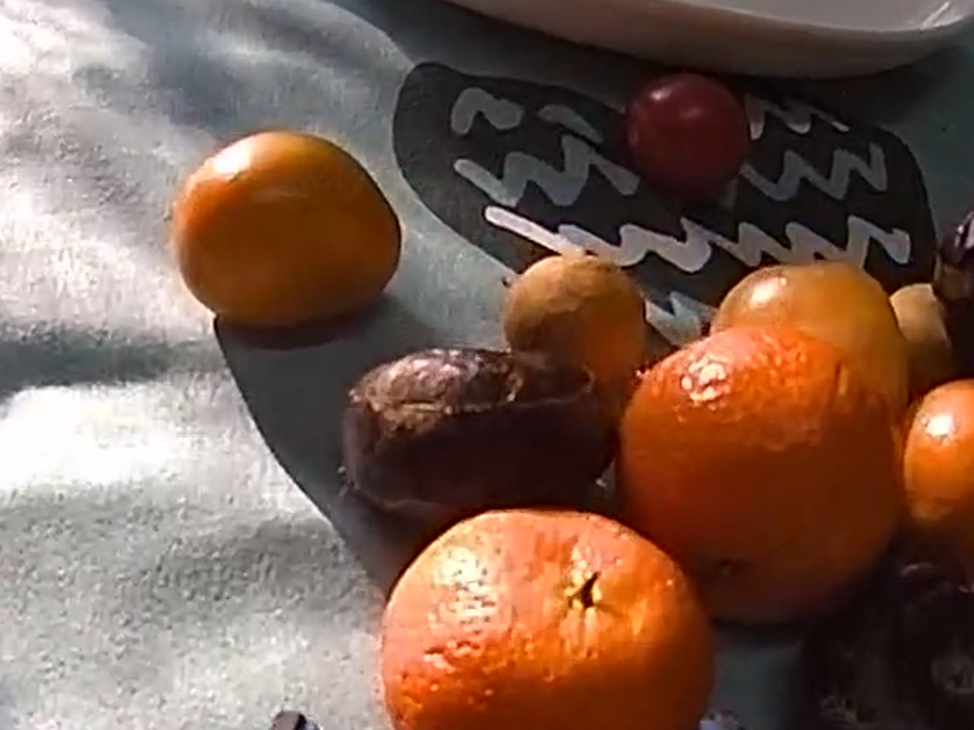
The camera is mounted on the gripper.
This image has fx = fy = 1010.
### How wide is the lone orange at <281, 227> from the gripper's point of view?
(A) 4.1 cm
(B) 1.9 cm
(A) 4.1 cm

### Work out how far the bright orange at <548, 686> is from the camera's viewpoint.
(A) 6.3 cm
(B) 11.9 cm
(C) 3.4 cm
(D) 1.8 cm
(B) 11.9 cm

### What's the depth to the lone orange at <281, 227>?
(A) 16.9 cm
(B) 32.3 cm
(A) 16.9 cm

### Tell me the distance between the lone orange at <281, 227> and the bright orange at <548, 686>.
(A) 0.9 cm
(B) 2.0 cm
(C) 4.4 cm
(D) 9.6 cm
(D) 9.6 cm

